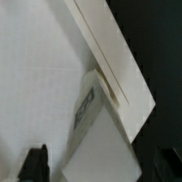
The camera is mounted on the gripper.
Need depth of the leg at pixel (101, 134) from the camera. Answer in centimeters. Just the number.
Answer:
6.5
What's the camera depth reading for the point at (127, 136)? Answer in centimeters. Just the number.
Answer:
8.2
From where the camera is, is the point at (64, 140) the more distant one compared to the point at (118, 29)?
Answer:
yep
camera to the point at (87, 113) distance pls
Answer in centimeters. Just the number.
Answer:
7.9
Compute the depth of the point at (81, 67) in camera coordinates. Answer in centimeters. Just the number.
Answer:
14.9
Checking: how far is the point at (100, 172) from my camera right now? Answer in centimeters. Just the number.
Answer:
6.7
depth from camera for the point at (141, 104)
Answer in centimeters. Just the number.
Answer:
13.0
